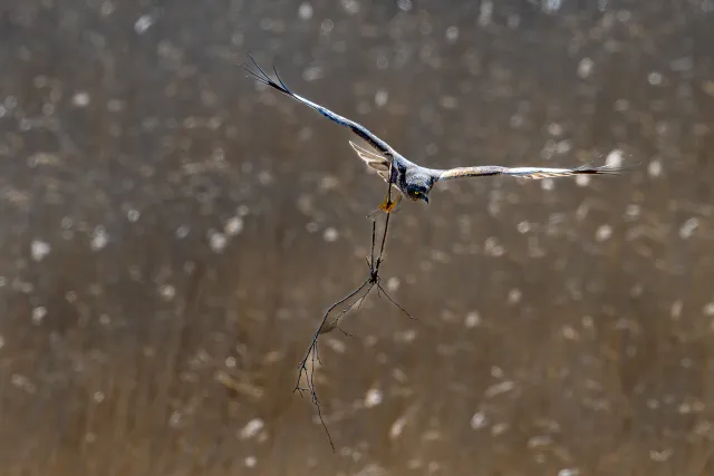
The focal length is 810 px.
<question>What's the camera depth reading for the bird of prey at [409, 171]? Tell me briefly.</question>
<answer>Roughly 6.2 ft from the viewpoint.</answer>
